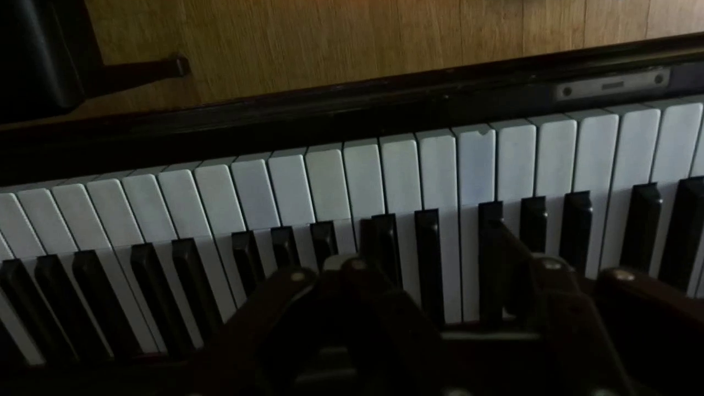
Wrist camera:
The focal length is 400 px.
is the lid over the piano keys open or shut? open, keys exposed
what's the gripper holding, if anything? nothing that can be seen
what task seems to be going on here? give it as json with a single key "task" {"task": "playing or pressing keys on a piano"}
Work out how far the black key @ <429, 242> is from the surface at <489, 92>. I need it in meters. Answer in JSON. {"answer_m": 0.099}
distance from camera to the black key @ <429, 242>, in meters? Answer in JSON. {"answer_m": 0.258}
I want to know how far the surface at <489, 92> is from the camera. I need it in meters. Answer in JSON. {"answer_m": 0.244}
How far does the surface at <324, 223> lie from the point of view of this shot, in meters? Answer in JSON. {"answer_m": 0.264}
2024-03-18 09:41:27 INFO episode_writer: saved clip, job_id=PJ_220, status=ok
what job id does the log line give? the job id in the log line is PJ_220.
